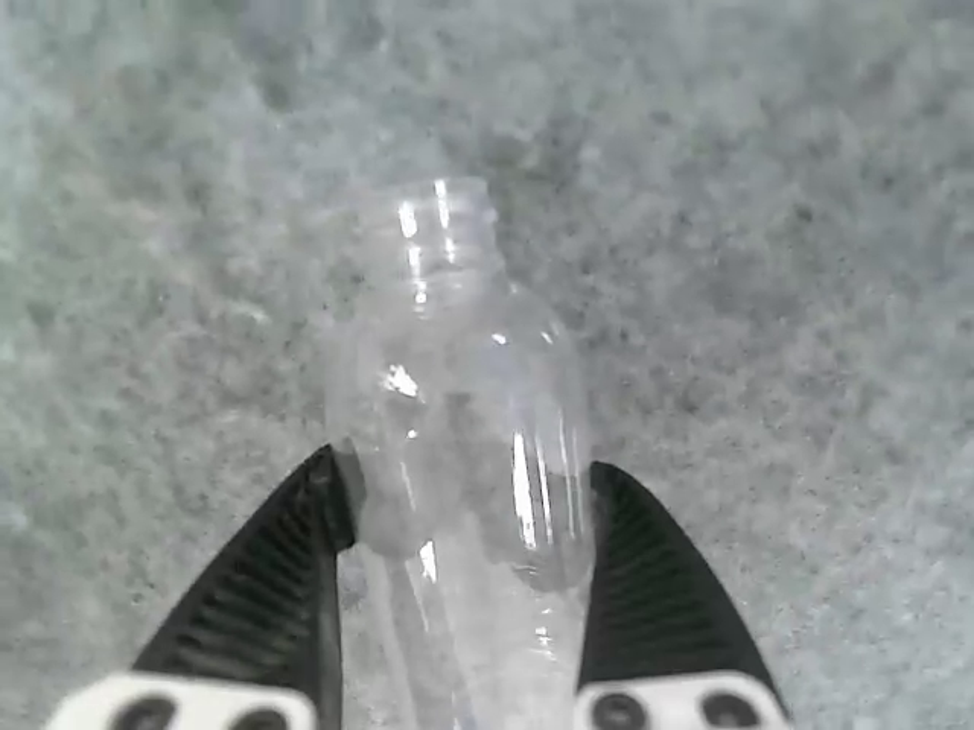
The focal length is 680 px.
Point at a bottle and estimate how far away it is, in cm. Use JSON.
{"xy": [458, 429], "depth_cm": 12.8}
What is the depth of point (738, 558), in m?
0.15
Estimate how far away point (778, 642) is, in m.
0.16
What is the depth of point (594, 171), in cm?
11.5
